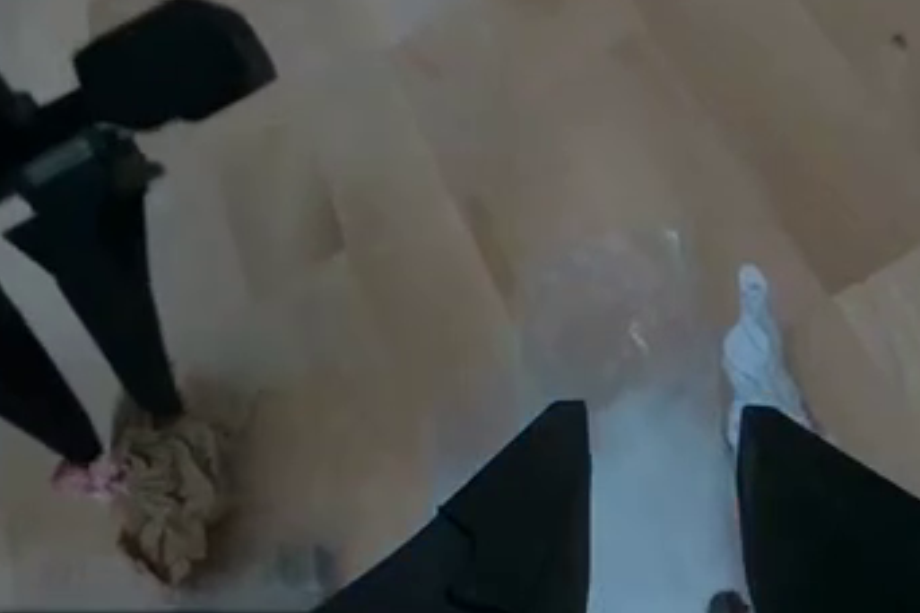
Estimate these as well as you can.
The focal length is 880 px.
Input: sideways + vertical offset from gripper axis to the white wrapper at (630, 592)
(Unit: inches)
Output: Right 0.2 inches, then down 3.4 inches.
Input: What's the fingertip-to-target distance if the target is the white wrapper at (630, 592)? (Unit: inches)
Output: 4.6 inches.
